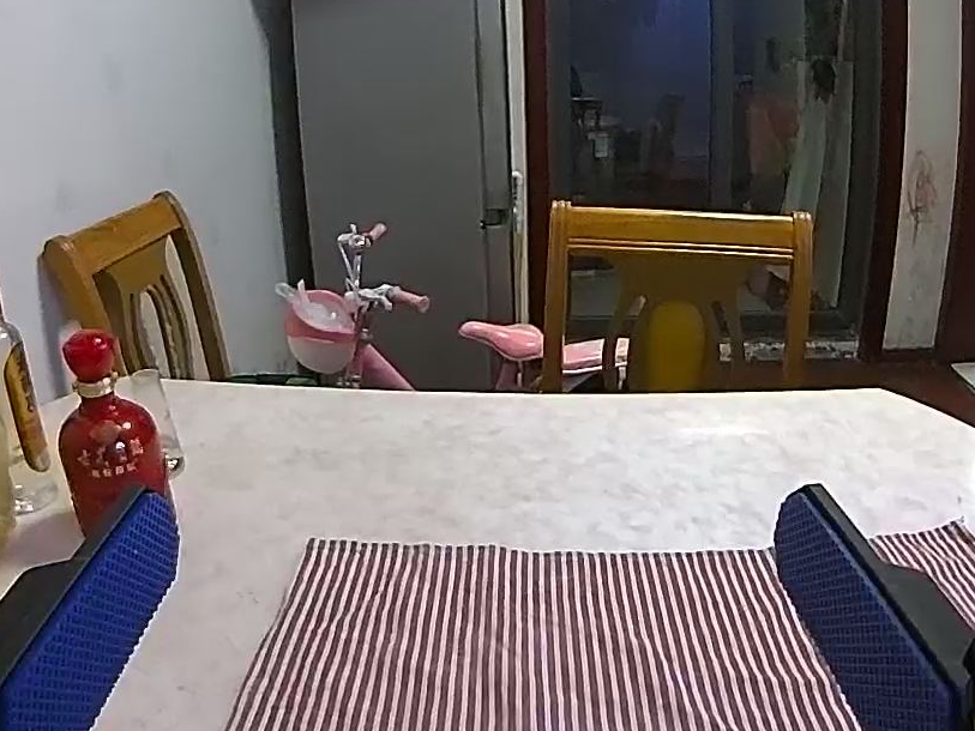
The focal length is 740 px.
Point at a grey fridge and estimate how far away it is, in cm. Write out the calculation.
Pixel: (399, 130)
Endpoints: (302, 158), (513, 152)
Span in pixels = √((513 - 302)² + (158 - 152)²) = 211 px
Real span ≈ 58.5 cm
Depth = focal length · real span / span in pixels = 740 · 58.5 / 211 = 205.2 cm
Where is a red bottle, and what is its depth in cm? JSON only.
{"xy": [112, 435], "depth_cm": 58.3}
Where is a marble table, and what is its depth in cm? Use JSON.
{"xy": [537, 465], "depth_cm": 75.3}
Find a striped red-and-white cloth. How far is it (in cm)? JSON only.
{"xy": [573, 729], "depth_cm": 41.3}
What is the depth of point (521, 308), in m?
2.375
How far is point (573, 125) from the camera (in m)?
2.814
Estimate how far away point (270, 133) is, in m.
2.014
